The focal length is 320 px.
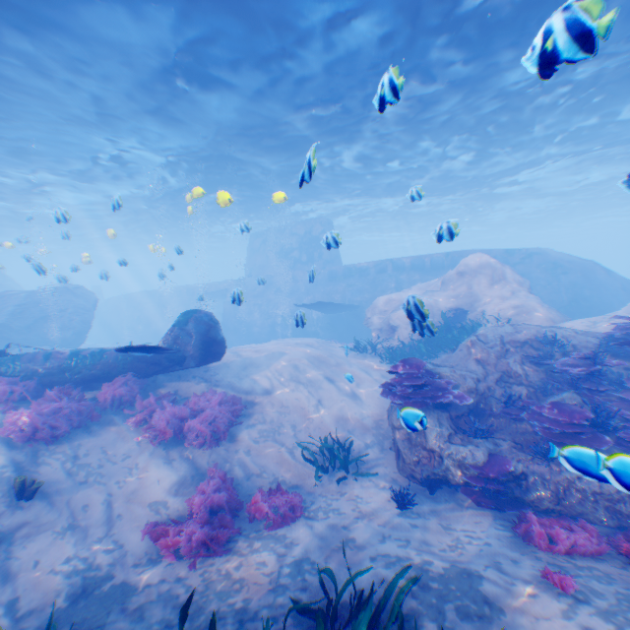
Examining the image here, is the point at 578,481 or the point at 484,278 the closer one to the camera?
the point at 578,481

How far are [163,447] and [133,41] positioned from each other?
1213cm

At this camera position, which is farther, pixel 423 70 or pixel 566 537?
pixel 423 70

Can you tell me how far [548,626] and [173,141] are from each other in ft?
66.4

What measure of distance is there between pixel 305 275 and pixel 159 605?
23.3m

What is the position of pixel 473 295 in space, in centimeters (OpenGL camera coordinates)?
(745, 90, -1476)

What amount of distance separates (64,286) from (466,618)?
26.1 meters

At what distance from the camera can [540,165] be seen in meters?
23.3

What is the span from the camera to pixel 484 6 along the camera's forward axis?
926cm

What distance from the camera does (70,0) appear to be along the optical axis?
27.2ft

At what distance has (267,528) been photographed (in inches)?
250

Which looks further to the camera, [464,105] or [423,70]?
[464,105]

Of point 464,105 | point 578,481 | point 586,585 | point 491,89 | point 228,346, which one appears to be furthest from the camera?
point 228,346

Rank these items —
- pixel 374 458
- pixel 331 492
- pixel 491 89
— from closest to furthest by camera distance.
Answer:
pixel 331 492 → pixel 374 458 → pixel 491 89

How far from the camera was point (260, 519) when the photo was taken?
6.71 m

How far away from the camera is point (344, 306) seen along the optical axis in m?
21.9

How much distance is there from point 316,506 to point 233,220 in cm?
3288

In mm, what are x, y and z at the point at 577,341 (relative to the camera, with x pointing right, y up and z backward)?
(7684, -764, -9227)

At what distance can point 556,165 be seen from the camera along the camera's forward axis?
2355 centimetres

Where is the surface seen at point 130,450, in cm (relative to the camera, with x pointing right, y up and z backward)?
(-465, -341, -793)

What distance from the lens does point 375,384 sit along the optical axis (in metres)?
11.9

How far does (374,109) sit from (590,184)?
2739 centimetres

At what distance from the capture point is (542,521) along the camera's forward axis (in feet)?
18.4
